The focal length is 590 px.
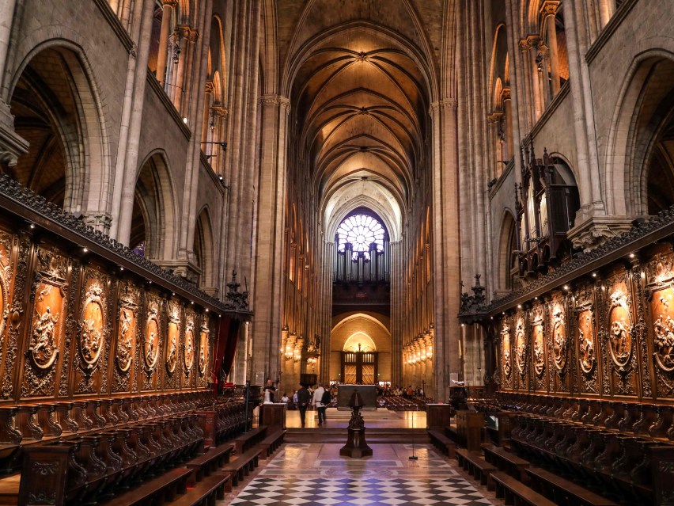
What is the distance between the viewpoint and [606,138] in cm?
1053

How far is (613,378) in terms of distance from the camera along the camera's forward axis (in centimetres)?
899

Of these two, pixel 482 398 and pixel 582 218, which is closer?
pixel 582 218

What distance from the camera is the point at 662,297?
7571 millimetres

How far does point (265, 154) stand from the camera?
26.2 meters

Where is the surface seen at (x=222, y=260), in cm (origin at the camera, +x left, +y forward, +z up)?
(363, 1897, -23)

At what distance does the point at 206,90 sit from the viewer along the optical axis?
1869 centimetres

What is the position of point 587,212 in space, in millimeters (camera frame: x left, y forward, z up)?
(-4480, 10495, 721)

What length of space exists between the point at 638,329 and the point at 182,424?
6298mm

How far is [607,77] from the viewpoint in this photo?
10562mm

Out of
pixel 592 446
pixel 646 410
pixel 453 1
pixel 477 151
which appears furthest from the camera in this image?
pixel 453 1

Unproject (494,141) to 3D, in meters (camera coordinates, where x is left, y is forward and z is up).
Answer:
(-5.40, 20.14, 3.81)

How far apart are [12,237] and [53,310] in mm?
1343

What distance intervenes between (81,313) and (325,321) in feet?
139

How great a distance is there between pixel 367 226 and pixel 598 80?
46.5 metres

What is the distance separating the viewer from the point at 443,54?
26.8 m

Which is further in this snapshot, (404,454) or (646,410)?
(404,454)

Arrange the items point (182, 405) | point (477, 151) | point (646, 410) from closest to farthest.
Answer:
1. point (646, 410)
2. point (182, 405)
3. point (477, 151)

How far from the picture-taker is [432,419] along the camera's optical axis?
15.0 m

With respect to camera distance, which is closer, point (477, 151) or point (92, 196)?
point (92, 196)

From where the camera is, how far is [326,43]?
30.6m

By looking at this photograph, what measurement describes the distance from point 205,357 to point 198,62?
7.79 m

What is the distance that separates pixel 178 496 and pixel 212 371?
10622 mm
